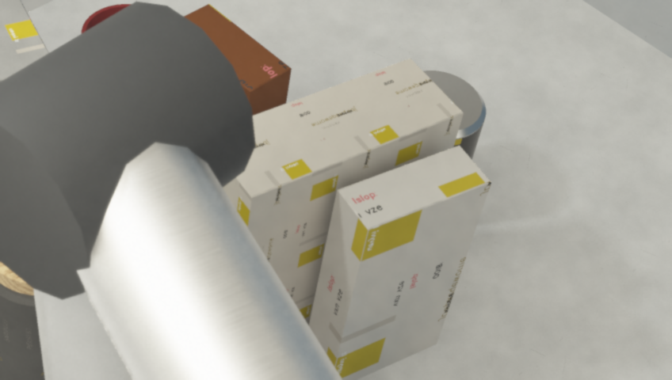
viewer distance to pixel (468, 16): 119.9 centimetres.
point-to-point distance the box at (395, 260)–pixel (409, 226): 3.2 centimetres.
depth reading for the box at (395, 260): 80.7 centimetres.
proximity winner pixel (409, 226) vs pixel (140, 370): Pixel (140, 370).
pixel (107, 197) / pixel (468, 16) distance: 76.8 centimetres.
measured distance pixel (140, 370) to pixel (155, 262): 4.1 centimetres.
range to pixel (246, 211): 75.4 centimetres.
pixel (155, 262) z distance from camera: 46.9 centimetres.
